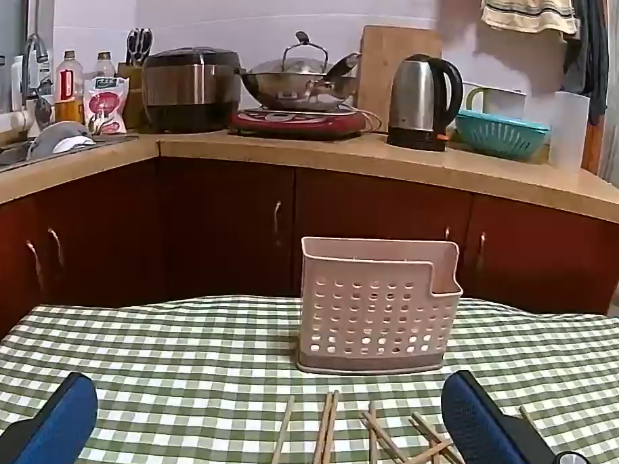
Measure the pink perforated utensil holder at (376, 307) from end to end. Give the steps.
Physical span ≈ 15.7 cm
Edges: (376, 374), (381, 240)
Apparent span = √((381 − 376)² + (374 − 240)²) = 134 px
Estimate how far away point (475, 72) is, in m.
1.09
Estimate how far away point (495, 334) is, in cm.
53.7
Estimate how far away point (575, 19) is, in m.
0.81
